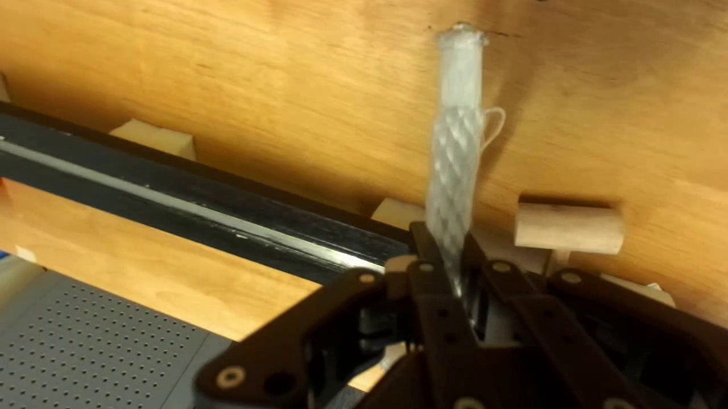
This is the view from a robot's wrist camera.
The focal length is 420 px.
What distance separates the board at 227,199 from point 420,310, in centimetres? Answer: approx. 20.7 cm
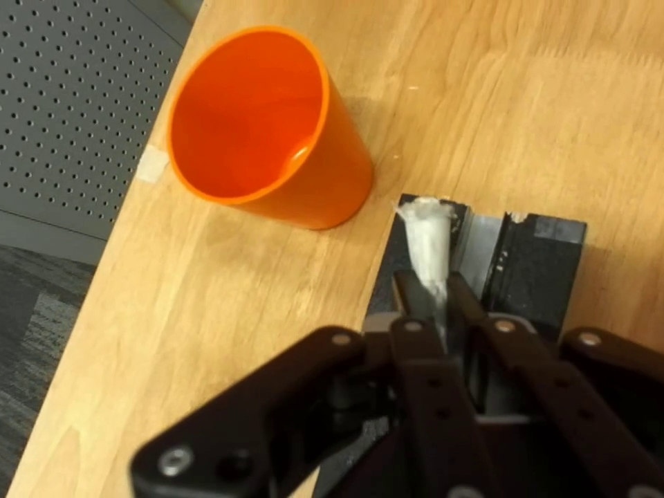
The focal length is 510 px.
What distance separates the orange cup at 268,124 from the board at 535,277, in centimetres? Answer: approx. 15.6 cm
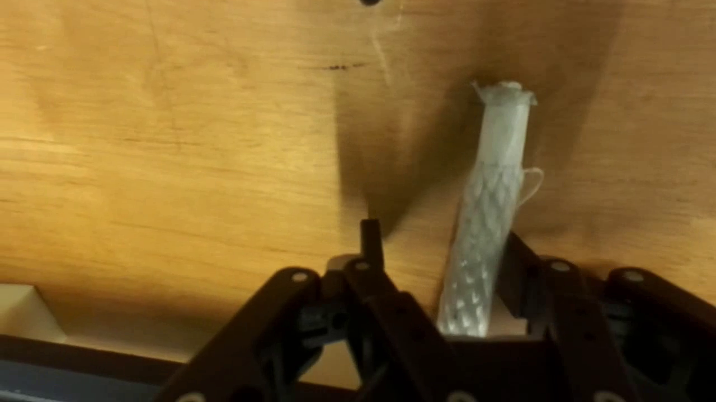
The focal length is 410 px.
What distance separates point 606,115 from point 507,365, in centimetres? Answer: approx. 9.4 cm
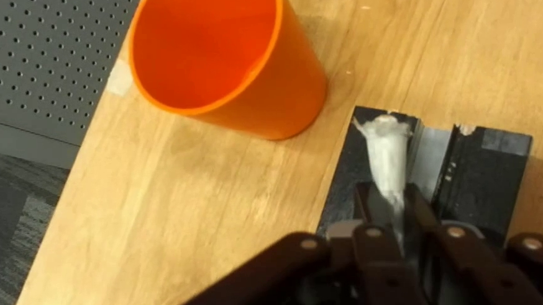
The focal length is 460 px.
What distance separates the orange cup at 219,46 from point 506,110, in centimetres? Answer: approx. 15.1 cm
